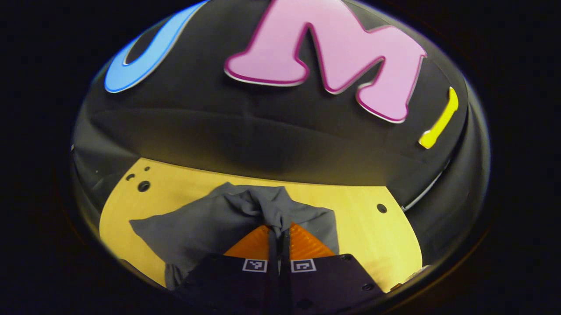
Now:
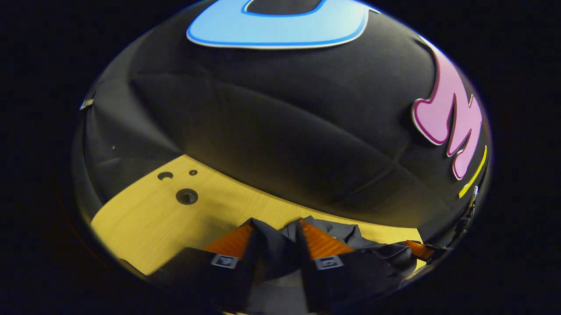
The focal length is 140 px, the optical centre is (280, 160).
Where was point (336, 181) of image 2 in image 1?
[220, 147]
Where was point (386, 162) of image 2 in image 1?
[243, 120]
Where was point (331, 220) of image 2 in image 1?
[257, 184]
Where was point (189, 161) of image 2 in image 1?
[144, 161]
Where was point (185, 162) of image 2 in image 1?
[142, 163]
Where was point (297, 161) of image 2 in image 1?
[187, 140]
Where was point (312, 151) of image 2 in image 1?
[188, 131]
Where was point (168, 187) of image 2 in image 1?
[133, 184]
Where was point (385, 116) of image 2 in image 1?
[210, 86]
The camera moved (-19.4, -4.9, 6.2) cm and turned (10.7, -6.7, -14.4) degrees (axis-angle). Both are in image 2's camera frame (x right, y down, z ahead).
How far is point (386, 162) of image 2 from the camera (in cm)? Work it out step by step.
Same point in image 1: (243, 120)
Lens distortion: too large to triangulate
Estimated depth ≈ 18.2 cm
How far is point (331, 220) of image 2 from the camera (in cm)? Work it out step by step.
Same point in image 1: (257, 184)
Lens distortion: too large to triangulate
Estimated depth ≈ 32.8 cm
